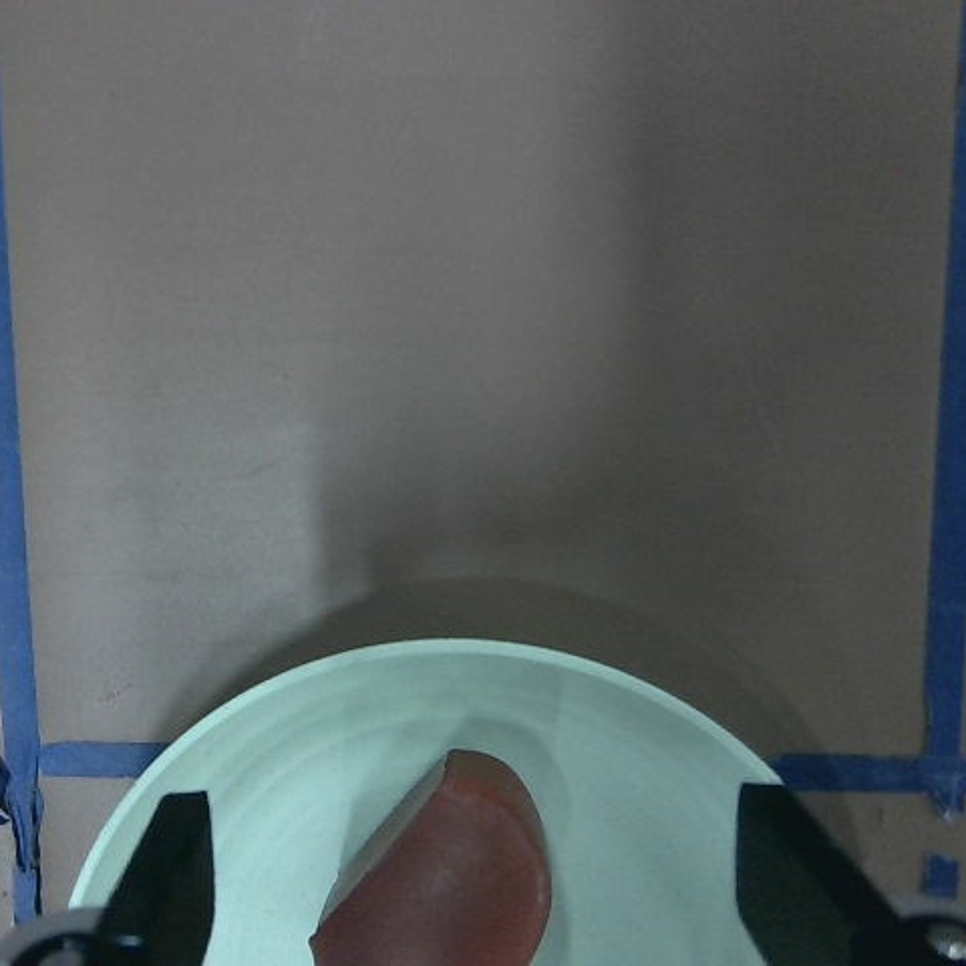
Which side of the frame should the arm head for if it wants to avoid the pale green plate at pixel 630,713: left or right? Left
Suppose a fan blew on the pale green plate at pixel 630,713 from the side that faces away from the centre of the picture. Which way would it get pushed, left or right? Left
